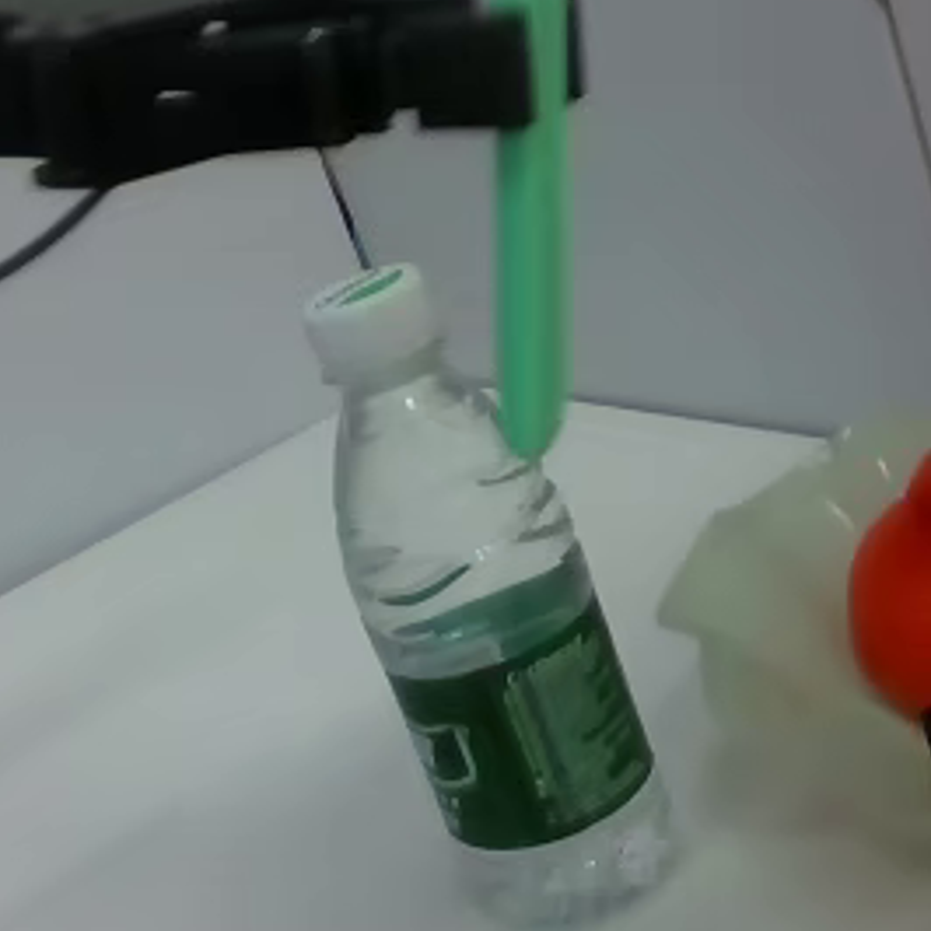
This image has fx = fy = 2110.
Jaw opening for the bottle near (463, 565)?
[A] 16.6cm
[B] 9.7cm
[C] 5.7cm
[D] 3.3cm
C
